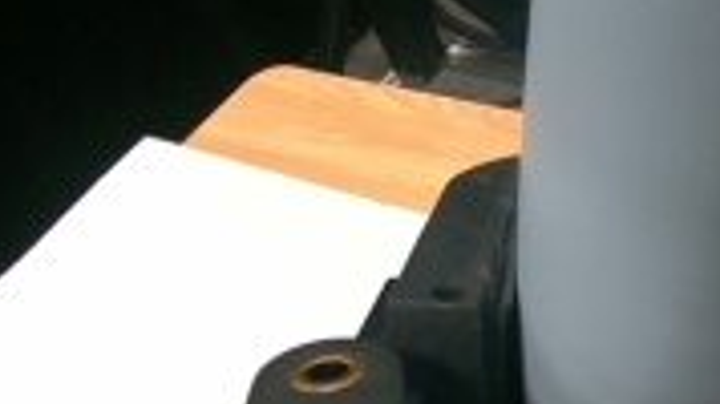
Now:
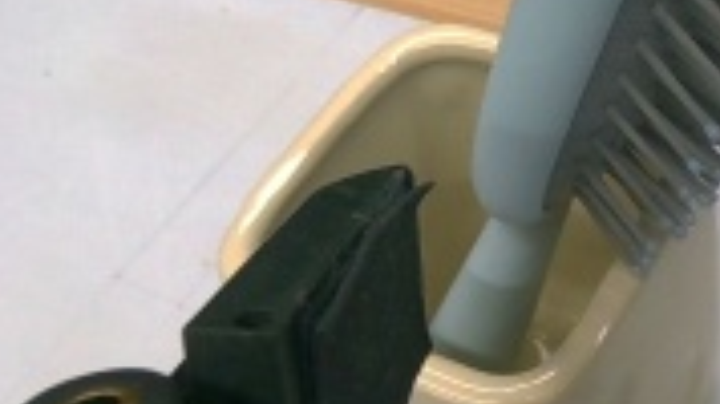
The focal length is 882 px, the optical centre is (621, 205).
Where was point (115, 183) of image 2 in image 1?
out of view
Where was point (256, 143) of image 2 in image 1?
hidden
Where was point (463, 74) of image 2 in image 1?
hidden
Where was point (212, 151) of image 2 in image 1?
hidden
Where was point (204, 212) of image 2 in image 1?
out of view
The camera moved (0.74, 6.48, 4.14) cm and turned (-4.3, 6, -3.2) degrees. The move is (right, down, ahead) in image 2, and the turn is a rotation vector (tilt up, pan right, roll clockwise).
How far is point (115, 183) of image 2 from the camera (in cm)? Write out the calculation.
In image 1: out of view, so can't triangulate
Estimated depth: about 33.0 cm
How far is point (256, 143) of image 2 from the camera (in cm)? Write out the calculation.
In image 1: hidden, so can't triangulate
Estimated depth: about 33.6 cm
